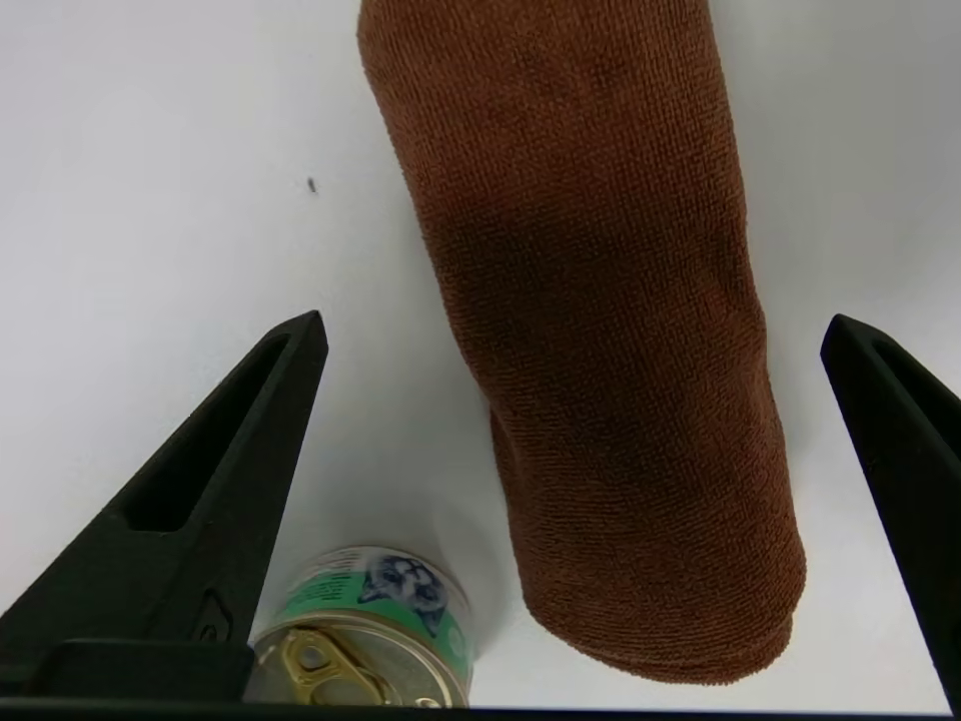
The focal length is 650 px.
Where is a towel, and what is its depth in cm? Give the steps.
Position in the image: (601, 329)
Edge pixels: (464, 358), (758, 299)
Apparent size = √((758 − 464)² + (358 − 299)²) = 300 px
True size ≈ 6.0 cm
Distance = focal length × true size ÷ apparent size = 650 × 6.0 ÷ 300 = 13.0 cm
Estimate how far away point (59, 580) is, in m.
0.066
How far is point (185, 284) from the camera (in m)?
0.175
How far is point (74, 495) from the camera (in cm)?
19.5
